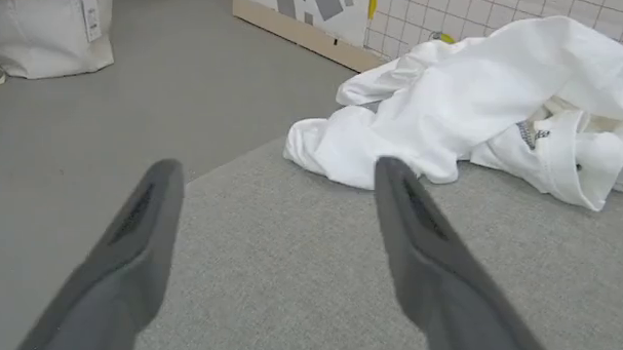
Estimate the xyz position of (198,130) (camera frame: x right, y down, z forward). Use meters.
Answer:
(-0.259, -0.103, 1.126)

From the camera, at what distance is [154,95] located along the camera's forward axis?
1226mm

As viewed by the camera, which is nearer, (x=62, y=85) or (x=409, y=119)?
(x=409, y=119)

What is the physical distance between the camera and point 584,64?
1.177 feet

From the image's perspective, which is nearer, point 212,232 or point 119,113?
point 212,232

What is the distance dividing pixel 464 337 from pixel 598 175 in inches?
12.69

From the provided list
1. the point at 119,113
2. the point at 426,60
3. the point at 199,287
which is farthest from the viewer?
the point at 119,113

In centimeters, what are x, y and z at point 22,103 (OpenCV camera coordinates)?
(-69.9, -17.3, 113.7)

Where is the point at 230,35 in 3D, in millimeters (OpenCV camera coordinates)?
(-262, -454, 1578)

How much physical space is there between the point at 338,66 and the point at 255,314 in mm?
1215

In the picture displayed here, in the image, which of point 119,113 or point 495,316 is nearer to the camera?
point 495,316

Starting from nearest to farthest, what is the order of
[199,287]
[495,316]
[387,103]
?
[495,316]
[199,287]
[387,103]

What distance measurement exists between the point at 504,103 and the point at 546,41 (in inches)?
2.04

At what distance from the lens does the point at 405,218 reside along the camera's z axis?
0.303 ft

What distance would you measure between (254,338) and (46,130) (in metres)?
0.98

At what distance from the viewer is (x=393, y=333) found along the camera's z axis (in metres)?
0.28

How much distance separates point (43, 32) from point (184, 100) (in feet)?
1.22

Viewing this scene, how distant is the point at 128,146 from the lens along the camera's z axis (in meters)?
1.05

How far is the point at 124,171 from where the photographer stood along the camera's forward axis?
982 mm

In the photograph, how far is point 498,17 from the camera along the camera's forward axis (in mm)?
1075

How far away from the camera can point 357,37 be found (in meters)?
1.34

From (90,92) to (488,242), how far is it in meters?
1.13

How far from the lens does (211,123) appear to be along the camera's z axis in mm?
1152
